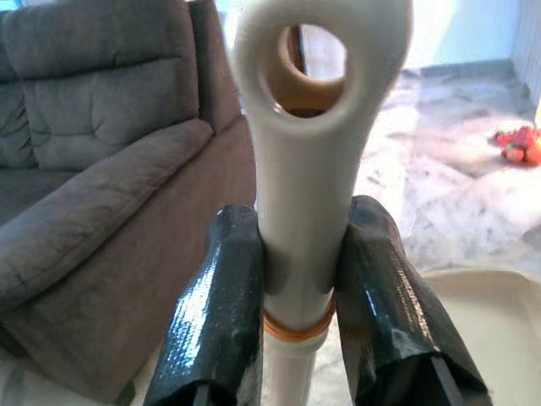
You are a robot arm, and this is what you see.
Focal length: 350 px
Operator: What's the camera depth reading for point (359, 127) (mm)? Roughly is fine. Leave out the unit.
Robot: 62
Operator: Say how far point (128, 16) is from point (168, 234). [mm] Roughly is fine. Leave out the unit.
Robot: 571
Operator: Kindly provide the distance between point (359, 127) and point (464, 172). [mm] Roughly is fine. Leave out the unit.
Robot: 1573
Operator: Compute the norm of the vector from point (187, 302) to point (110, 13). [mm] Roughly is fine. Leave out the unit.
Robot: 1058
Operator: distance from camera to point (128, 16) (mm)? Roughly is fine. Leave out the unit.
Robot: 888
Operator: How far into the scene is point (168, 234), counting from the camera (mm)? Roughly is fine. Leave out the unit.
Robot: 879
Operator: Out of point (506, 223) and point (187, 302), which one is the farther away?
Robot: point (506, 223)
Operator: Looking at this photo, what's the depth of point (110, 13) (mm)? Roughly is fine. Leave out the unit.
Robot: 897
